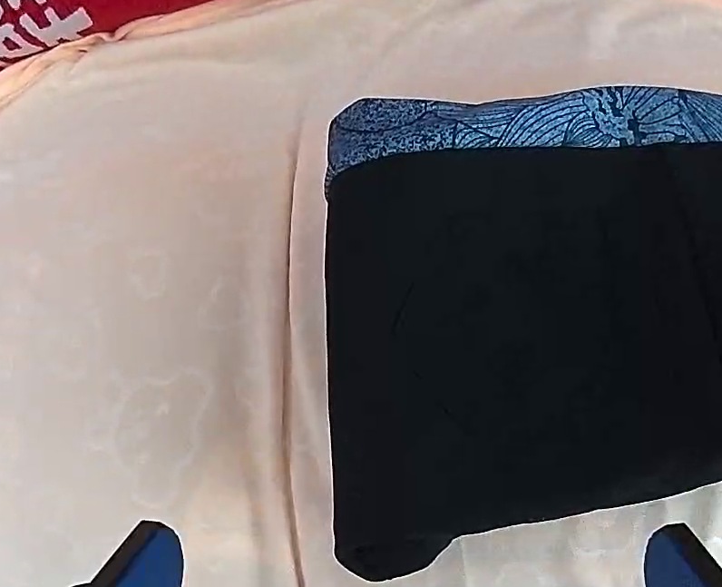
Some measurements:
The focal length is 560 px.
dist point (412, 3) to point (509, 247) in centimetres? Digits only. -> 22.1
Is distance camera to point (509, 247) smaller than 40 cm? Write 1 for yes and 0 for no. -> 1
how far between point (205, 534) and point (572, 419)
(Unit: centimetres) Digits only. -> 22.4
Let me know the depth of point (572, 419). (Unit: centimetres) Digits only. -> 19.2
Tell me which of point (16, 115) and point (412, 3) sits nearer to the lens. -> point (412, 3)
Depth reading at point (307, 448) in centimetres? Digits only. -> 30.2
